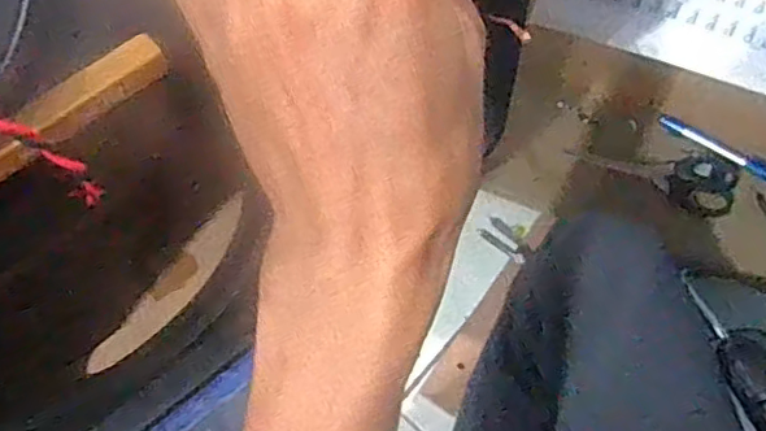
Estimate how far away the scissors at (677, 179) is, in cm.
73.0
